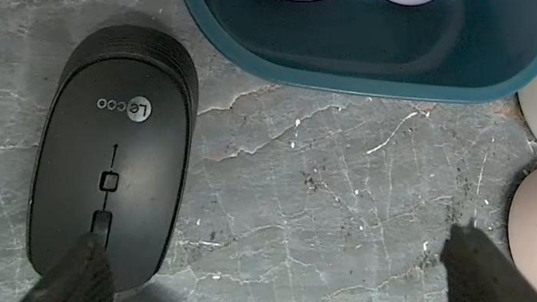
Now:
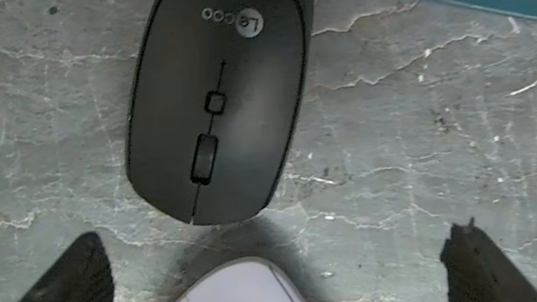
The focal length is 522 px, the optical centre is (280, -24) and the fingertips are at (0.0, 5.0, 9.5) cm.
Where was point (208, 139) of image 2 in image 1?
[103, 214]
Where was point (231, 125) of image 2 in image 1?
[123, 201]
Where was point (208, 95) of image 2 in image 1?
[102, 175]
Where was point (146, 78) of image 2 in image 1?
[47, 163]
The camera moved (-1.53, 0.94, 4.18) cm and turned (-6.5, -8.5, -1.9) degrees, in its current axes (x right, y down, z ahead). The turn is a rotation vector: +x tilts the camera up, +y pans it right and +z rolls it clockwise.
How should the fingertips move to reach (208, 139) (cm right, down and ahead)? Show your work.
Match in image 1: (103, 214)
Lens distortion: small
Without the rotation = (103, 214) rotated by (6.5, 8.5, 1.9) degrees = (185, 134)
Parallax in x = 185 − 208 = -23 px
Pixels from centre = 185 − 280 = -95 px
Depth = (focal length × move right − pixels from centre × move ahead) / parallax = (522 × (-1.53) − (-95) × 4.18) / (-23) = (-798.66 − (-397.1)) / (-23) = -401.56 / (-23) = 17.5 cm
Right of the camera ≈ -2.4 cm
Down from the camera ≈ 5.1 cm
From the fingertips = (right, down, depth) − fingertips = (-2.4, 5.1, 17.5) − (0.0, 5.0, 9.5) = (-2.4, 0.1, 8.0) cm
If I closed now, would that point be between the fingertips? no
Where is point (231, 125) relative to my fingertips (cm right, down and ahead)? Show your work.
Match in image 1: (123, 201)
Lens distortion: small
Without the rotation = (123, 201) rotated by (6.5, 8.5, 1.9) degrees = (203, 124)
Parallax in x = 203 − 231 = -28 px
Pixels from centre = 203 − 280 = -77 px
Depth = (focal length × move right − pixels from centre × move ahead) / parallax = (522 × (-1.53) − (-77) × 4.18) / (-28) = (-798.66 − (-321.86)) / (-28) = -476.8 / (-28) = 17.0 cm
Right of the camera ≈ -1.6 cm
Down from the camera ≈ 4.6 cm
From the fingertips = (right, down, depth) − fingertips = (-1.6, 4.6, 17.0) − (0.0, 5.0, 9.5) = (-1.6, -0.4, 7.5) cm
If I closed now, would that point be between the fingertips? no
